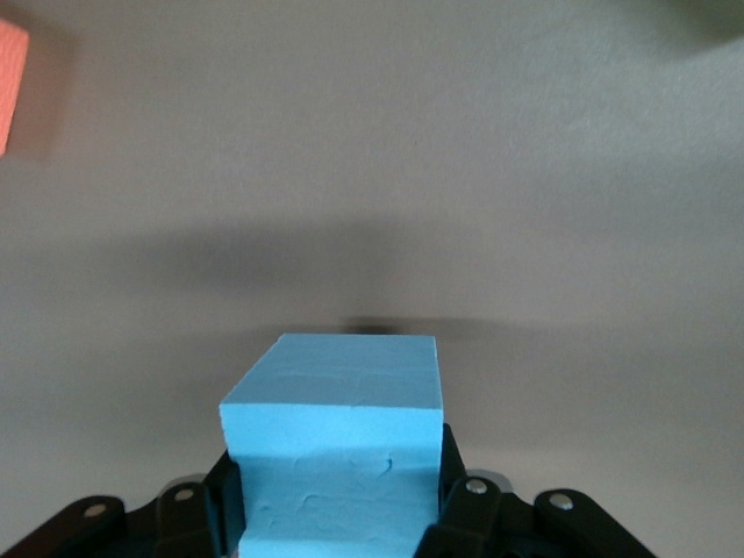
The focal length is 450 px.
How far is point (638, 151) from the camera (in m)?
0.176
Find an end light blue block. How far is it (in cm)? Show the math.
Pixel: (331, 423)
Opposite edges: (227, 445), (441, 445)
Span in the image = 441 - 227 = 214 px
Actual span: about 6.0 cm
Distance from the camera = focal length * actual span / span in the image = 450 * 6.0 / 214 = 12.6 cm
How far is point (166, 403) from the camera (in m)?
0.235
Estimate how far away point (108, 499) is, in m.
0.108
